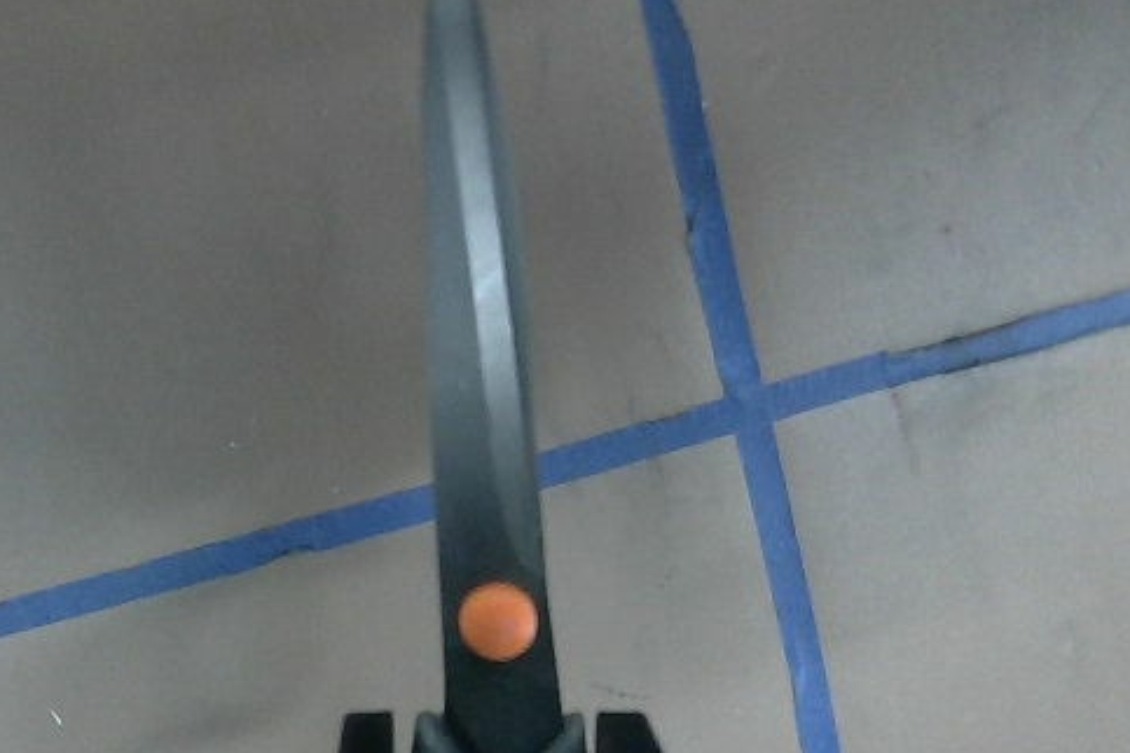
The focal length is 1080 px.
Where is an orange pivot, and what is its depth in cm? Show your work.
Pixel: (499, 611)
Endpoints: (459, 623), (536, 623)
Size in pixels = 536 − 459 = 77 px
True size ≈ 1.0 cm
Distance from the camera = focal length × true size ÷ size in pixels = 1080 × 1.0 ÷ 77 = 14.0 cm
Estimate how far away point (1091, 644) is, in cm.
29.7
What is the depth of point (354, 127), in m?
0.27
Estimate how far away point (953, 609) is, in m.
0.29
